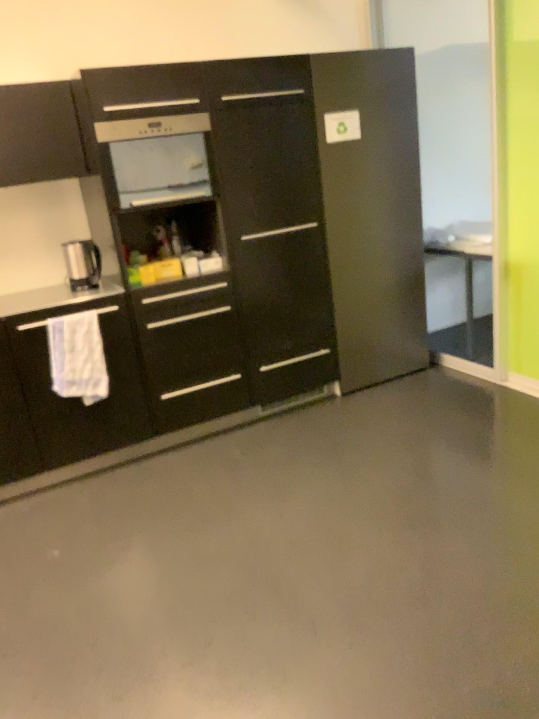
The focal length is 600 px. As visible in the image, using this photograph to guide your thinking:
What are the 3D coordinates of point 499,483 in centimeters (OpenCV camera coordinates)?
(98, 55, 256)

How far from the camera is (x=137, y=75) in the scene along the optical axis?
8.98ft

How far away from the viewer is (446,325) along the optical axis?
15.2 ft

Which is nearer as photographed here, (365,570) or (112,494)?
(365,570)

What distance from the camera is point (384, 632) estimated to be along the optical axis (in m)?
1.86

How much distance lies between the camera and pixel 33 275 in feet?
10.8

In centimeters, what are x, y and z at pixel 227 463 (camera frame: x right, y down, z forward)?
(-21, 56, 306)

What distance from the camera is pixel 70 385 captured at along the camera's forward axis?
2.84 metres

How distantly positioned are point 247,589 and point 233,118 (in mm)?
2156

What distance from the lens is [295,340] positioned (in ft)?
11.2

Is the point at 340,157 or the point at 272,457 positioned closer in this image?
the point at 272,457

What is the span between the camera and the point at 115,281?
330cm

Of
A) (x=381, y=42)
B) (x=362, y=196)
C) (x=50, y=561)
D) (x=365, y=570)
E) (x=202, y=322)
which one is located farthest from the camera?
(x=381, y=42)

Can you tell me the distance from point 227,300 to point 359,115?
4.04 feet

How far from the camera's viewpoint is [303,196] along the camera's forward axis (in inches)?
127

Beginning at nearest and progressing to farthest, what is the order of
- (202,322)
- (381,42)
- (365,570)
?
(365,570) → (202,322) → (381,42)

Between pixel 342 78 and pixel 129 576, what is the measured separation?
2612mm

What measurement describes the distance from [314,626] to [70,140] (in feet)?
7.82

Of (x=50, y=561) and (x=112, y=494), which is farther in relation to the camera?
(x=112, y=494)

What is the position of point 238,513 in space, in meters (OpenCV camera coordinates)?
(-0.13, 0.70, 2.59)

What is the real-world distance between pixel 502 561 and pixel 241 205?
2.01m

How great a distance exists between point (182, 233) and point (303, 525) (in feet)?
5.76

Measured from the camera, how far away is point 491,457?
110 inches
